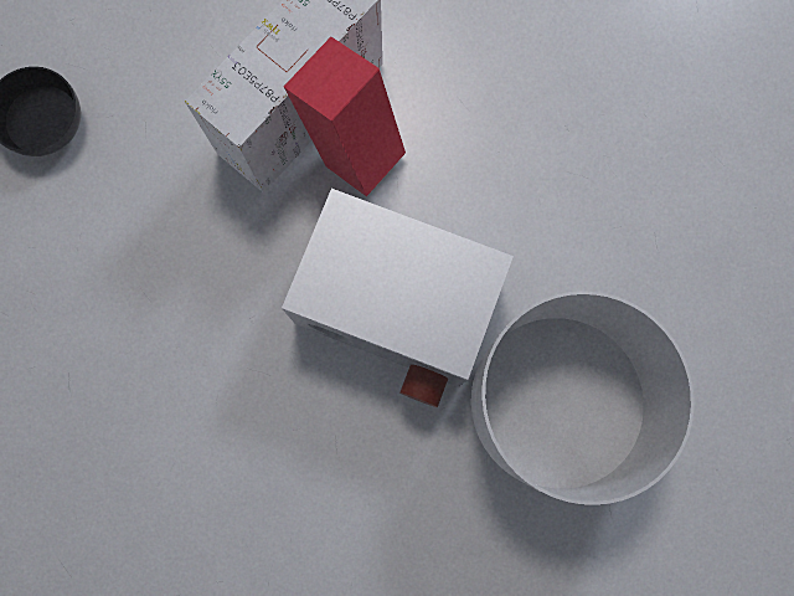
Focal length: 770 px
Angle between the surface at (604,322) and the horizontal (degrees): 88 degrees
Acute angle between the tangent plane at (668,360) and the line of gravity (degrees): 1 degree
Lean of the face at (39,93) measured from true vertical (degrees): 89 degrees
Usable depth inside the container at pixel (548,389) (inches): 2.9 in
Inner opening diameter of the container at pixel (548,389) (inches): 4.3 in
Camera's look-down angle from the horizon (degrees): 80 degrees
